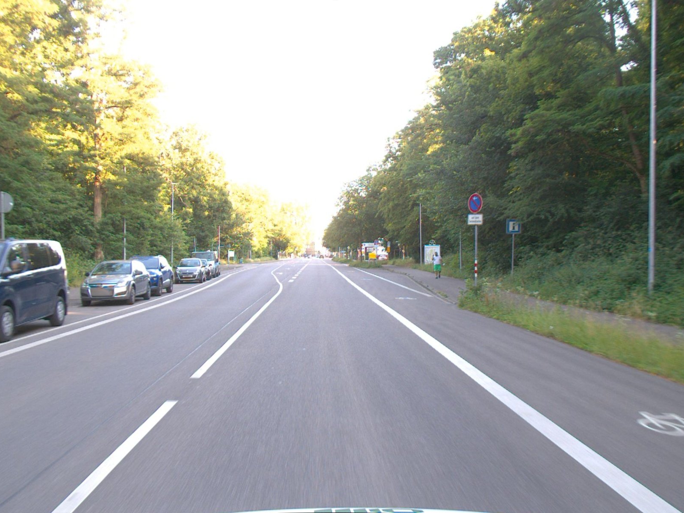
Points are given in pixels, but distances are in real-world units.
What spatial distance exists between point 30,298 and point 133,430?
9.34 m

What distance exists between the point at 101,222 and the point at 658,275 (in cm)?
3313

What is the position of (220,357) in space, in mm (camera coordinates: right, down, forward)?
(-1871, 1477, 10586)

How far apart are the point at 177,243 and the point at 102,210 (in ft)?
93.1

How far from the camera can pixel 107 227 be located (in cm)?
4549

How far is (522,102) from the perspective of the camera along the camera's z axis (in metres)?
32.4

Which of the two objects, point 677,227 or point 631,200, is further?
point 631,200

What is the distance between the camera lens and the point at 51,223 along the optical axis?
39621 mm

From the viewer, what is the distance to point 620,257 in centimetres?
2370

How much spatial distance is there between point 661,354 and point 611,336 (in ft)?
5.57

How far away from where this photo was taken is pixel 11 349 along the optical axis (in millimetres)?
12355

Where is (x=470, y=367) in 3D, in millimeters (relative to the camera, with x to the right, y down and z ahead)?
(1852, 1520, 10007)

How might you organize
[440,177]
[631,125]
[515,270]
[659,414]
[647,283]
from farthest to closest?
1. [440,177]
2. [515,270]
3. [631,125]
4. [647,283]
5. [659,414]

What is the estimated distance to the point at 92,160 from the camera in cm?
4636

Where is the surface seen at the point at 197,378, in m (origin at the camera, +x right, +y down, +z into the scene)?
(-1.84, 1.48, 8.77)

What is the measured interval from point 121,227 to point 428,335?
4088cm

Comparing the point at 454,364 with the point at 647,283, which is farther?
the point at 647,283

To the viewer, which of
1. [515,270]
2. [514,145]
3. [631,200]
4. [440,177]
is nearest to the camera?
[631,200]

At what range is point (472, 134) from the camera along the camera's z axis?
38092 mm

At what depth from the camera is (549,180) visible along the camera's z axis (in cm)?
2800

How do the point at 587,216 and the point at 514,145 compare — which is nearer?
the point at 587,216

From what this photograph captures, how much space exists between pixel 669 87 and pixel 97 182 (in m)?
34.7

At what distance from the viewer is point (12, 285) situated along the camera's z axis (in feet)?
44.6
